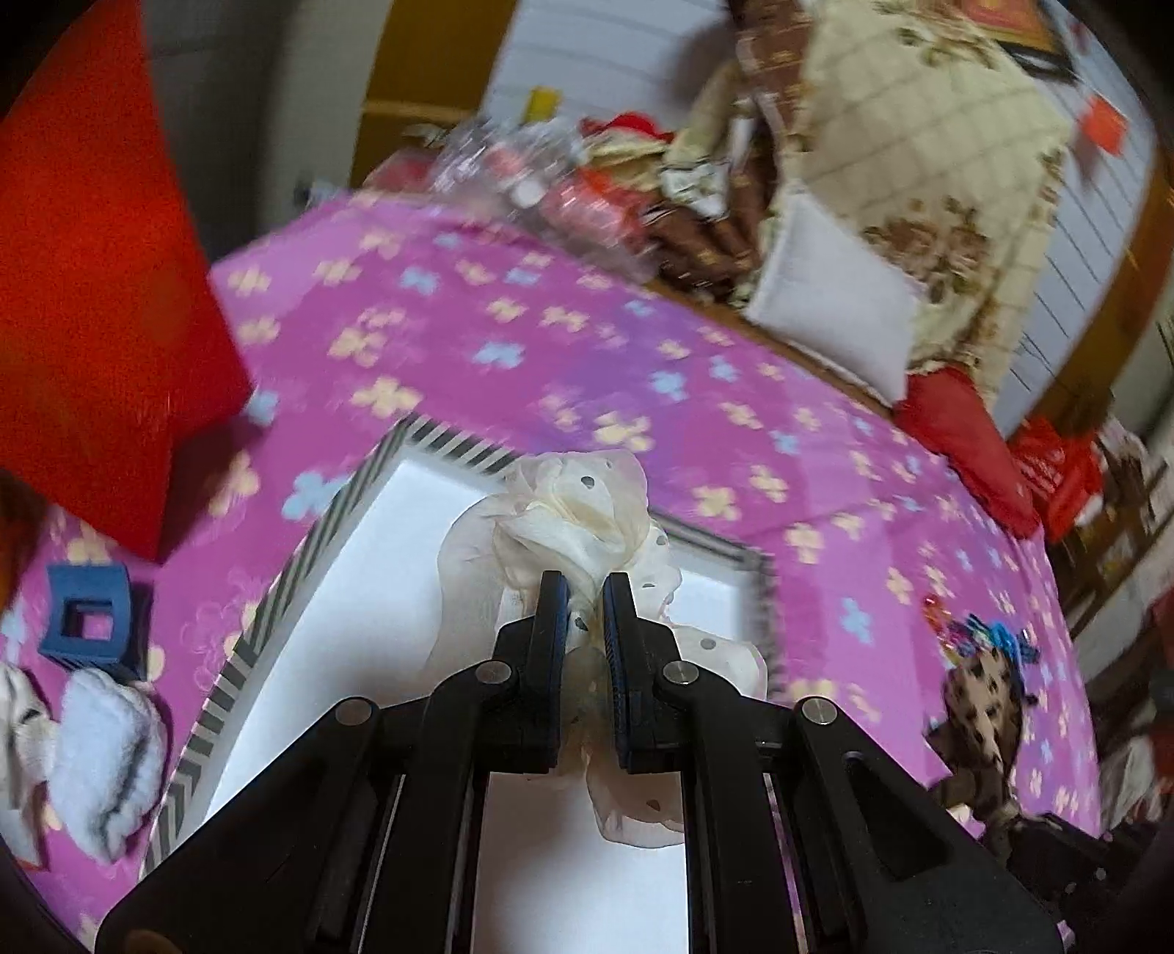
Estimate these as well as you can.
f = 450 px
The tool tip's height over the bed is 3.5 inches.
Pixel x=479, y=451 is 1.3 inches above the bed.
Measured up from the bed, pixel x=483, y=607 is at 3.4 inches.
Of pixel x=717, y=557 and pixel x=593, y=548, pixel x=593, y=548 is higher.
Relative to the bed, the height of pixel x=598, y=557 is 4.0 inches.
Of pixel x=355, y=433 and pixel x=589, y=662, pixel x=355, y=433 is lower.
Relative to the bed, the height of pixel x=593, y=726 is 3.9 inches.
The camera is 7.9 inches above the bed.
